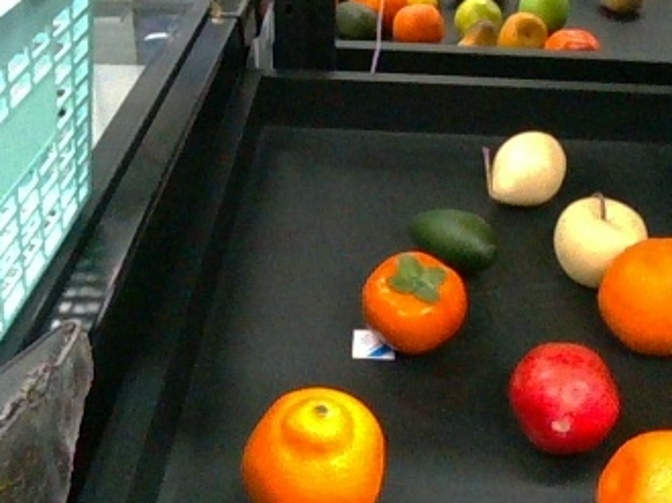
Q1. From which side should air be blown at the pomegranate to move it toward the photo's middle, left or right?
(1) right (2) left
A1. (1) right

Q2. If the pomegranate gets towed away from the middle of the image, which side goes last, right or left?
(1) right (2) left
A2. (2) left

